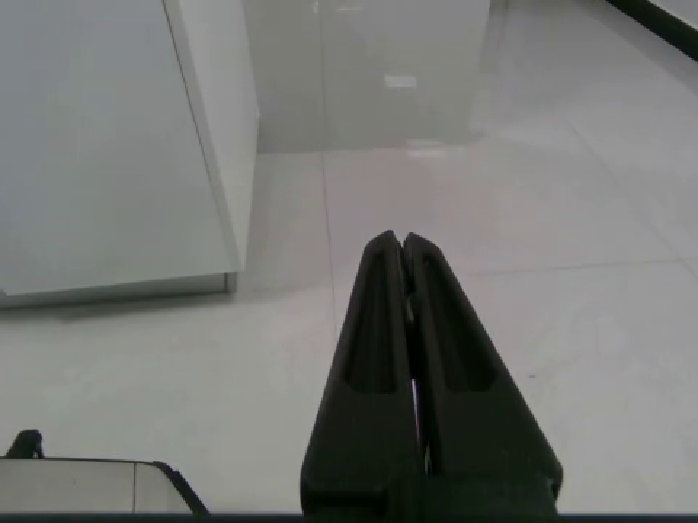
The distance separating the spot at pixel column 346, row 47 and the floor at column 605, row 320 is roughly 85.7 centimeters.
From the viewpoint of this photo, the floor at column 605, row 320 is 88.0 centimeters away.
The depth at the spot at pixel column 685, row 278 is 94.4 centimeters.
The estimated depth of the spot at pixel column 325, row 135 from the camera is 132.4 centimeters.
Of the spot at pixel column 359, row 137 and the spot at pixel column 291, row 282, the lower depth value goes to the spot at pixel column 291, row 282.
Of the spot at pixel column 486, row 189 and the spot at pixel column 80, row 215, the shallower in depth is the spot at pixel column 80, row 215.
